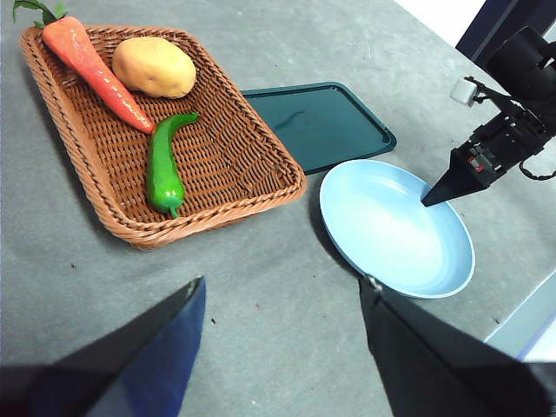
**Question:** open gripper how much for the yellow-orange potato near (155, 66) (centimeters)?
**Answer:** 6.4 cm

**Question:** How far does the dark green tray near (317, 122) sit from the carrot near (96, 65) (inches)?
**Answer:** 11.6 in

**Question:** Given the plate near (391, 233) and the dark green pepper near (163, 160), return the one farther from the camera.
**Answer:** The plate

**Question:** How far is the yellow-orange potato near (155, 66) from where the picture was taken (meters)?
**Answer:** 0.430 m

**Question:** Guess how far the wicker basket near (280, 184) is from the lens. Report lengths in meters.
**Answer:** 0.402 m

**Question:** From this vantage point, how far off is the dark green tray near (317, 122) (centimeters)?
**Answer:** 57.4 cm

